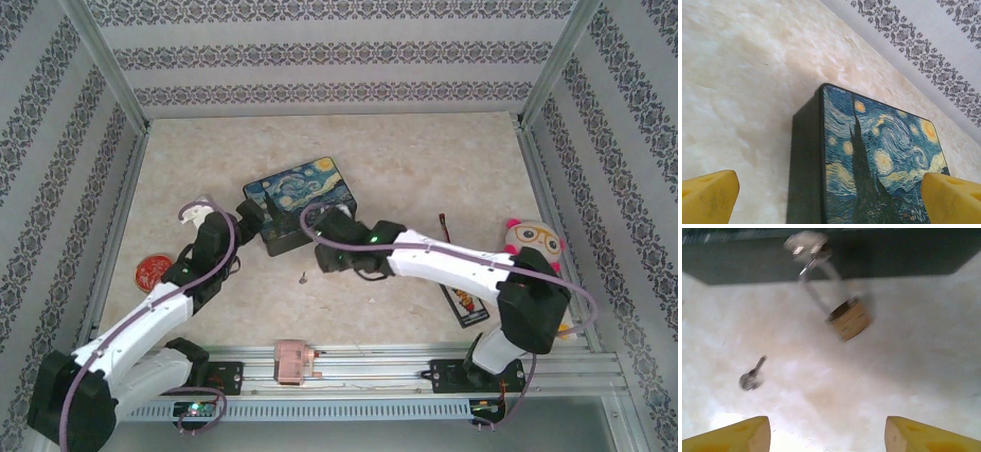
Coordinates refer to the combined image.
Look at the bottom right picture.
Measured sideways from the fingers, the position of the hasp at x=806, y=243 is 0.012 m left.
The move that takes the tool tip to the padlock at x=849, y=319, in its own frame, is 0.017 m right, 0.008 m up and 0.102 m forward.
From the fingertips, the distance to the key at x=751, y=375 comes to 0.134 m.
